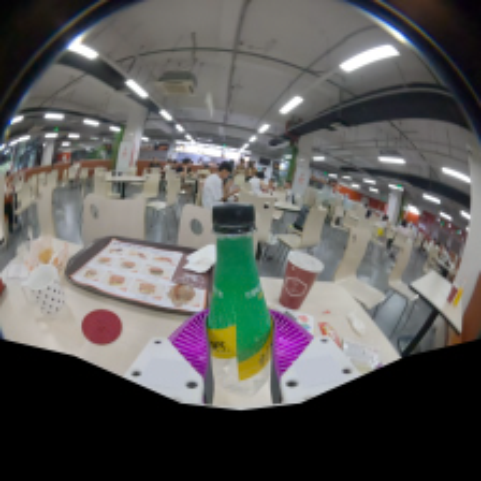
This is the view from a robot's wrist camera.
nearer item, the green bottle at pixel (239, 323) vs the tray at pixel (200, 282): green bottle
the red paper cup at pixel (303, 269) longest dimension (cm): 13
the red paper cup at pixel (303, 269) distance from the tray at pixel (200, 282) (cm): 25
